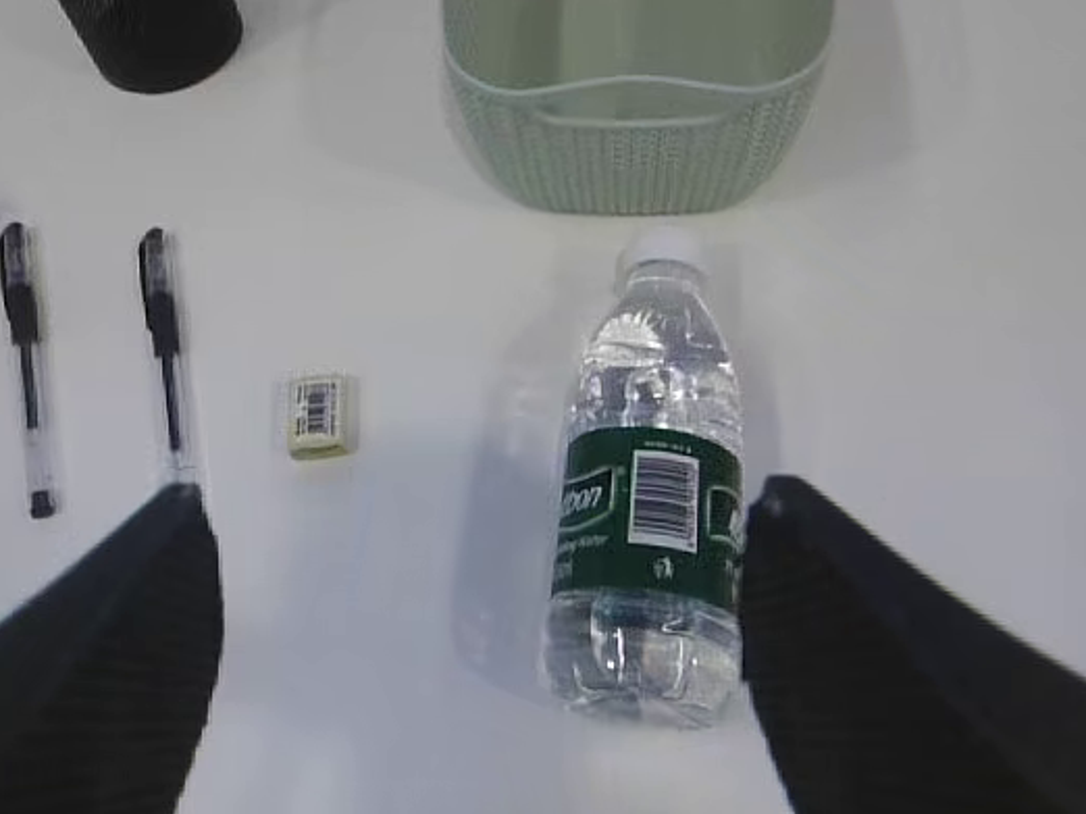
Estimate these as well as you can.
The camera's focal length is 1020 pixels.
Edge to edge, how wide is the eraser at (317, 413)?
About 2.8cm.
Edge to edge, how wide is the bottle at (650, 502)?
About 5.6cm.
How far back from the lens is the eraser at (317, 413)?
About 40.1cm.
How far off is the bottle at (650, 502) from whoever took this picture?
About 31.9cm.
